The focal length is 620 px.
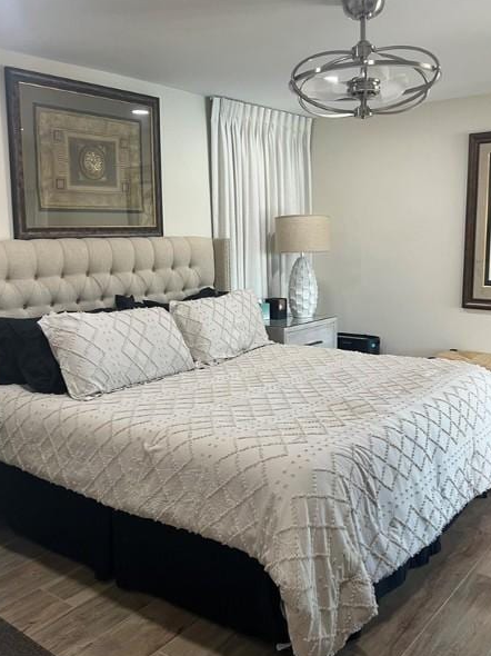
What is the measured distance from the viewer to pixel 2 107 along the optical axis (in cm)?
319

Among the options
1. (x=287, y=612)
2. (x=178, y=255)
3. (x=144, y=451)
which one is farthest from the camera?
(x=178, y=255)

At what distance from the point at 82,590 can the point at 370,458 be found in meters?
1.31

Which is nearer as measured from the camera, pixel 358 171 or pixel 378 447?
pixel 378 447

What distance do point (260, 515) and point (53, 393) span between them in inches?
50.5

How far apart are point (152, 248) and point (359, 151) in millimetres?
2205

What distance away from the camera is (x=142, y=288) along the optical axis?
381 cm

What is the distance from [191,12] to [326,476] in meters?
2.07

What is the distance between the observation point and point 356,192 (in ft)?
17.2

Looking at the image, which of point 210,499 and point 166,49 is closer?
point 210,499

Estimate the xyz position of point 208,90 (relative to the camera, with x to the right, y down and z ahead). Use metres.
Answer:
(-0.26, -1.63, 4.23)

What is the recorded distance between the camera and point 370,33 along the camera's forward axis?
310cm

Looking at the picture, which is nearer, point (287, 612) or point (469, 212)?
point (287, 612)

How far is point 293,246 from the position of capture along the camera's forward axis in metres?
4.74

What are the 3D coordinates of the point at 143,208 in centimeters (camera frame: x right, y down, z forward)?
(-65, -77, 396)

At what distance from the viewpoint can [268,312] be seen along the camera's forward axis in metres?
4.78

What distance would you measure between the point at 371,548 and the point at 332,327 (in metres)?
2.93

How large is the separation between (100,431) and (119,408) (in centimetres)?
16

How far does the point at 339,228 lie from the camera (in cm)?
539

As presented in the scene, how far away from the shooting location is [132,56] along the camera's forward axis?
336 centimetres

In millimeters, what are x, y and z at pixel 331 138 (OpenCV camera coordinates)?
(739, -1627, 5304)

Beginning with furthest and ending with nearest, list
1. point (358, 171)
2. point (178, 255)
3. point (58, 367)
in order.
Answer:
point (358, 171) → point (178, 255) → point (58, 367)

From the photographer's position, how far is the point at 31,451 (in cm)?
265
